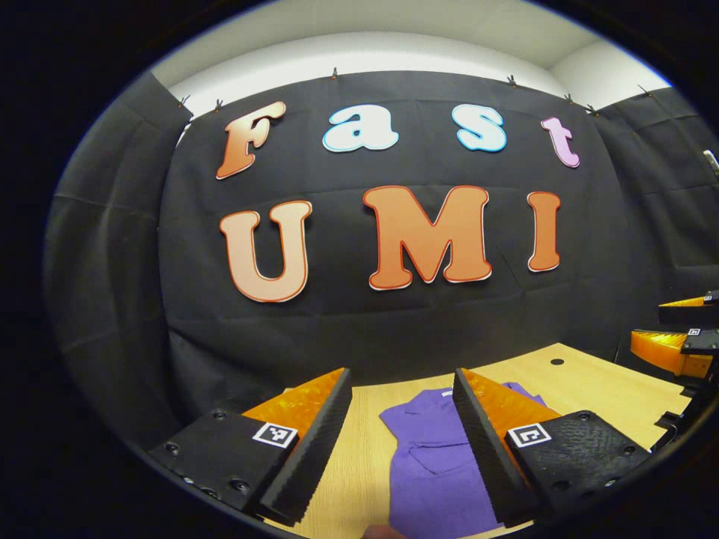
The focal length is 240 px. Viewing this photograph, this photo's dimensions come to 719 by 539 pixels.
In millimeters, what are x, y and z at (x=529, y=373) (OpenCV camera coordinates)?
(554, 399, 579)

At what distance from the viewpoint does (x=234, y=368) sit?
747mm

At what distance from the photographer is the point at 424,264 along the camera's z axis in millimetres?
657

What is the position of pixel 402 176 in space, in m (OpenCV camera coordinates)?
(0.117, -0.311, 0.644)

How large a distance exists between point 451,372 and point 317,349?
48.3cm

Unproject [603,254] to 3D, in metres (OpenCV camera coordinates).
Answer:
(1.038, -0.091, 0.628)

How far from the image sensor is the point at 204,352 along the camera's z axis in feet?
2.367

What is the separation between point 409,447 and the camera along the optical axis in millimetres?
399

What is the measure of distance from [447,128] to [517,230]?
17.75 inches

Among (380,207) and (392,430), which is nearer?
(392,430)

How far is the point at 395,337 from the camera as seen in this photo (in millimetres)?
714

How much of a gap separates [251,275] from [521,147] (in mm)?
1050

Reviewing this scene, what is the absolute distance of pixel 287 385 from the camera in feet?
2.580

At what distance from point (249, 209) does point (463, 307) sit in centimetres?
75.5

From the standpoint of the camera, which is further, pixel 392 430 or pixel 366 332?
pixel 366 332

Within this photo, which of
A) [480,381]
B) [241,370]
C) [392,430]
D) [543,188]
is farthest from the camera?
[241,370]

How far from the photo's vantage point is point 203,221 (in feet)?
2.277

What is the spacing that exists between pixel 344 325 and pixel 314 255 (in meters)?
0.251

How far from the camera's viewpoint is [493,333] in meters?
0.704

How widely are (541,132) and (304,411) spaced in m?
1.134

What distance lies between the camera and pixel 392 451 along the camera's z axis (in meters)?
0.391

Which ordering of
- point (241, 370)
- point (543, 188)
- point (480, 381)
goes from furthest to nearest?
1. point (241, 370)
2. point (543, 188)
3. point (480, 381)

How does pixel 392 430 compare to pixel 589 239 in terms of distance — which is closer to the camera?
pixel 392 430
